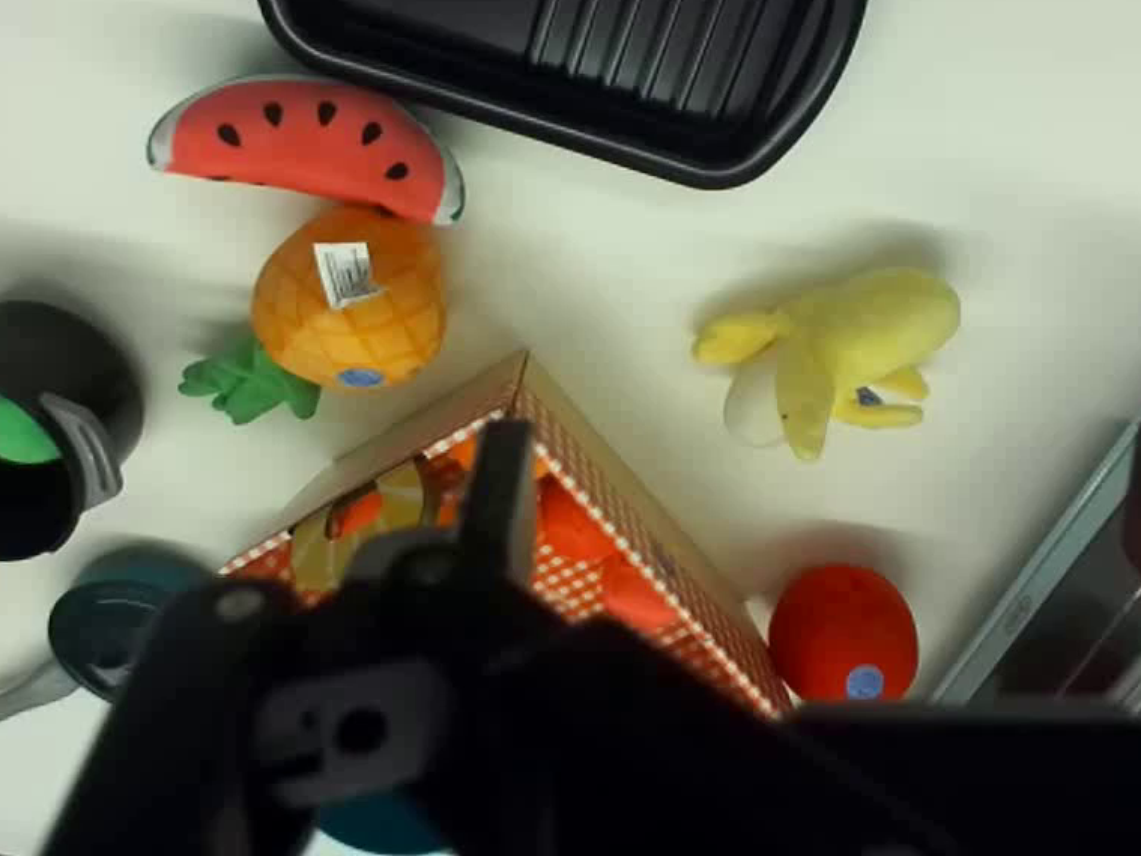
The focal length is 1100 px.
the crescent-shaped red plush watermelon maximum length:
124 mm
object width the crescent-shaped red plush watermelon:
49 mm
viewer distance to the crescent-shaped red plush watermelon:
478 mm
